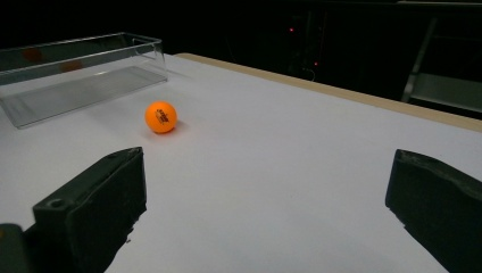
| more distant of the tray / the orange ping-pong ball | the tray |
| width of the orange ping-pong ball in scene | 3.9 cm |
